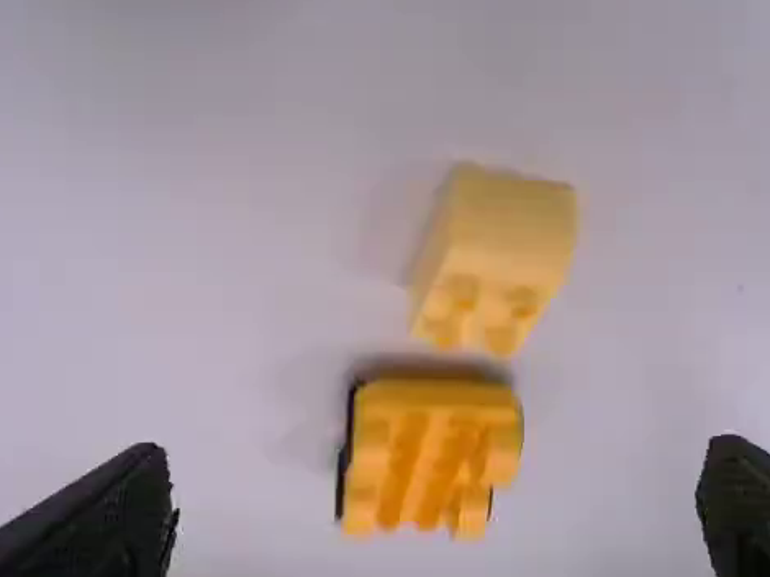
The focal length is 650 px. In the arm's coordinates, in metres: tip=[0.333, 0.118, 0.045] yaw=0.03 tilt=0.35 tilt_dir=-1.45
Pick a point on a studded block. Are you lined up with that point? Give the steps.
Studded block: pixel (505, 233)
Where the gripper would land: (425, 143)
Error right in the image ≈ 0.018 m
Error up in the image ≈ -0.019 m
Image right, in the arm's axes = (cos(yaw), sin(yaw)) = (cos(0.03), sin(0.03)) = (1.000, 0.030)
Image up, in the arm's axes = (-sin(yaw), cos(yaw)) = (-0.030, 1.000)
Move = error right × image right + error up × image up = 0.018 × (1.000, 0.030) + (-0.019) × (-0.030, 1.000) = (0.019, -0.018) m
Goal = tip + move = (0.333, 0.118) + (0.019, -0.018) = (0.352, 0.100) m
Distance to move = √(0.019² + (-0.018)²) = 0.026 m
Lined up (within 0.02 m)? 0.026 ≥ 0.02, so no
